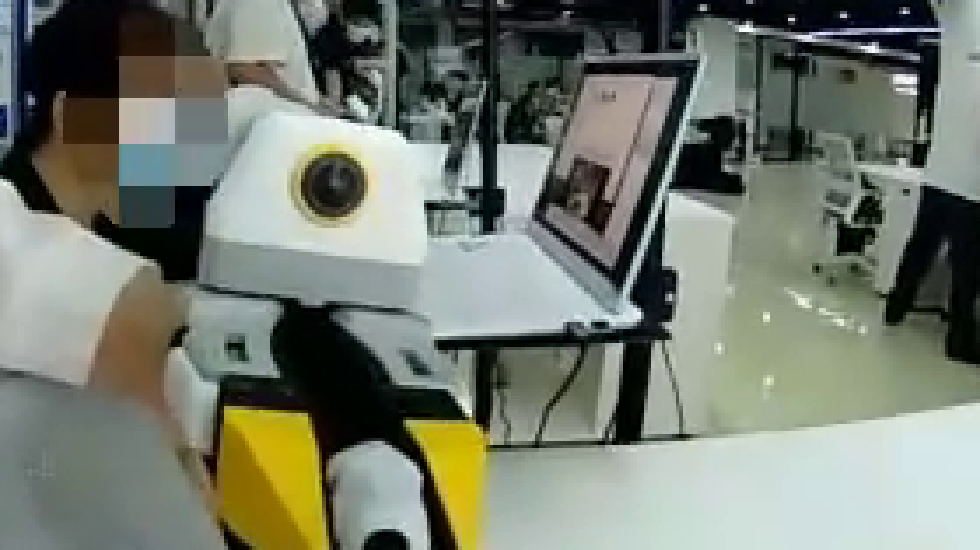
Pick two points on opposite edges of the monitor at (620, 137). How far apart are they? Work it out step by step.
True size: about 22.1 cm
Endpoints: (580, 260), (648, 57)
Size in the image = sqrt((648 - 580)^2 + (260 - 57)^2) = 214 px
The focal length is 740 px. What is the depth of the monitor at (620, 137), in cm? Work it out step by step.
Depth = focal length * true size / size in the image = 740 * 22.1 / 214 = 76.4 cm
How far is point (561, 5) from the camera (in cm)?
451.1
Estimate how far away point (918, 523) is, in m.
0.509
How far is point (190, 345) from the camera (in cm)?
21.3
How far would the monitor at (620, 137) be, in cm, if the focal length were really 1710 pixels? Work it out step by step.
Depth = focal length * true size / size in the image = 1710 * 22.1 / 214 = 176.6 cm
